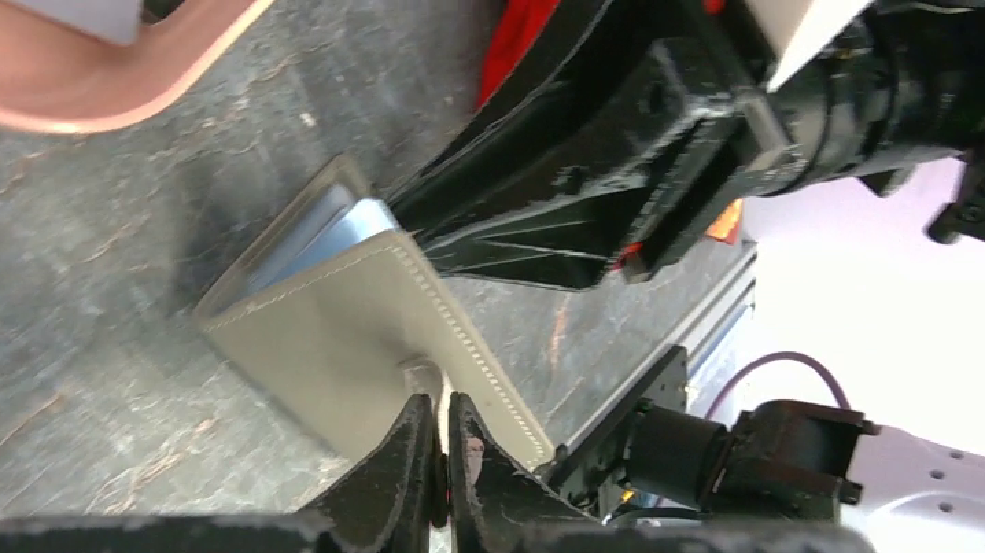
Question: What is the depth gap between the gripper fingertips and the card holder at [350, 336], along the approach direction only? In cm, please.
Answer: 2.7 centimeters or so.

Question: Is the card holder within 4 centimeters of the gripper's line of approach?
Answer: Yes.

